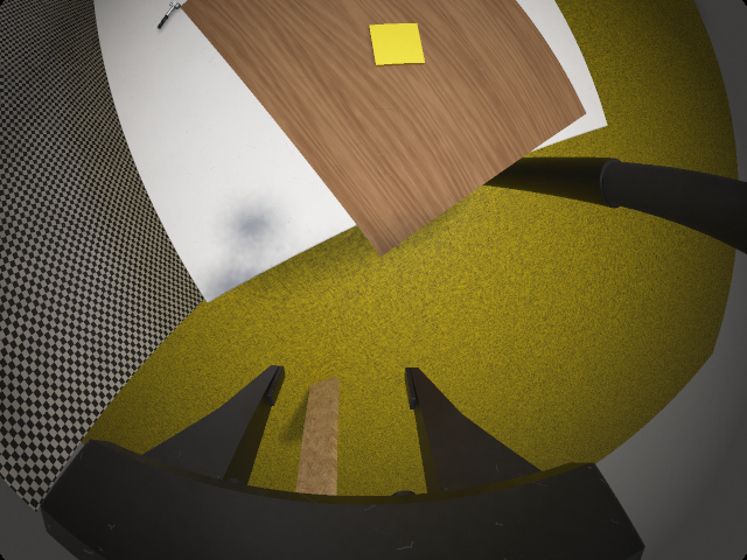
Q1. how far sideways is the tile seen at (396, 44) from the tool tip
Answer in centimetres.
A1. right by 4.8

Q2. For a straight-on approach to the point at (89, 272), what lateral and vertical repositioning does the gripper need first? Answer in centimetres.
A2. left by 38.2; up by 0.1

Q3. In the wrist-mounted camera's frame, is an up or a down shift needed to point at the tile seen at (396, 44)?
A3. up

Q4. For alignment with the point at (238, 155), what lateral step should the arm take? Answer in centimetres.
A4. left by 16.1

